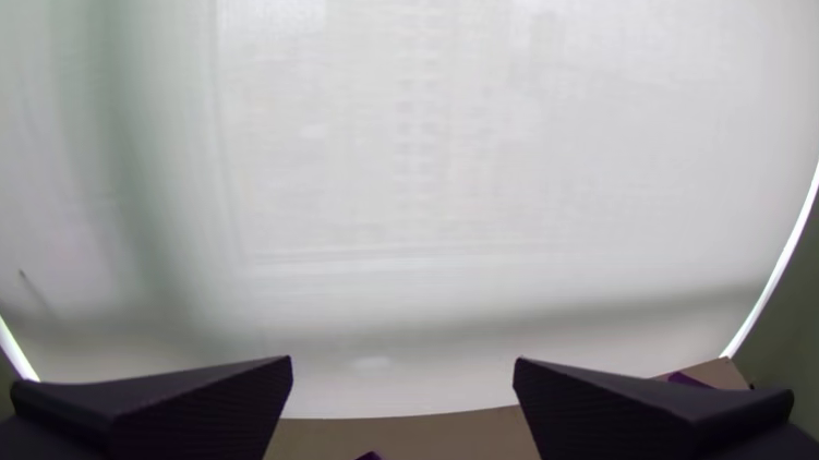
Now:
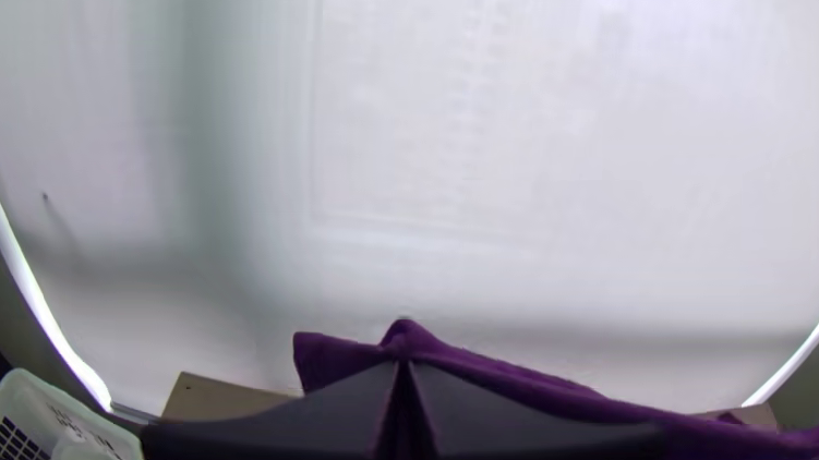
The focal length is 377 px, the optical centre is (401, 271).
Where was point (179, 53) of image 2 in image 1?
[107, 143]
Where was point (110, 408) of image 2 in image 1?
hidden
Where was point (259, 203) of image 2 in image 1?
[188, 255]
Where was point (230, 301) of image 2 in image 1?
[183, 342]
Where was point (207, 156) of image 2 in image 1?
[142, 223]
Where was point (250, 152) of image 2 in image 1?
[173, 215]
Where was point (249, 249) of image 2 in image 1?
[188, 294]
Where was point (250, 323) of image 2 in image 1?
[203, 359]
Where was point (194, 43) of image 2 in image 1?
[117, 133]
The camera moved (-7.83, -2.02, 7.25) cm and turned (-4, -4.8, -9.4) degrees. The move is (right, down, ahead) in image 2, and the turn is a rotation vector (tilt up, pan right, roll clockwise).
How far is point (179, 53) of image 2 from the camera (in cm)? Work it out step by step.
Same point in image 1: (107, 143)
Lens distortion: too large to triangulate
Depth by eye ~ 27.0 cm
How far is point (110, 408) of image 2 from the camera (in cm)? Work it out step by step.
Same point in image 1: hidden, so can't triangulate
Depth by eye ~ 76.9 cm
